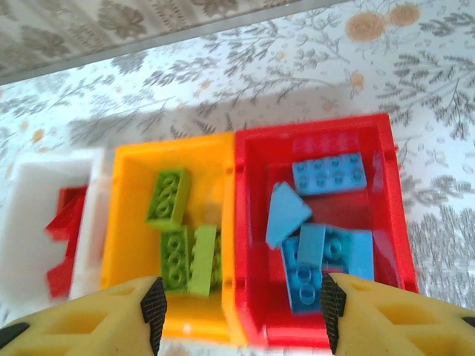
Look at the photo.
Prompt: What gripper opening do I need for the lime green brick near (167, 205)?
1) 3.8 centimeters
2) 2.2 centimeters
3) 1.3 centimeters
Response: 1

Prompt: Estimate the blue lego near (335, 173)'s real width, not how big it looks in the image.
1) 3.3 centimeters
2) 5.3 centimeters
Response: 1

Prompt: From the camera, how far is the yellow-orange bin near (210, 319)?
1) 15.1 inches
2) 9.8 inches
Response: 2

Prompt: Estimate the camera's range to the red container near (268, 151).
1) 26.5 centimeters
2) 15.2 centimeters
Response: 1

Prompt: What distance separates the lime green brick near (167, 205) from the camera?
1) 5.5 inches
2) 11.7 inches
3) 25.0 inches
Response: 2

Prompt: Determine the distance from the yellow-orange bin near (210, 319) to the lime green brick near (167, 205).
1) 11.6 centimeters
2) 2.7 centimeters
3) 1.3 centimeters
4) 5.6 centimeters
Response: 1

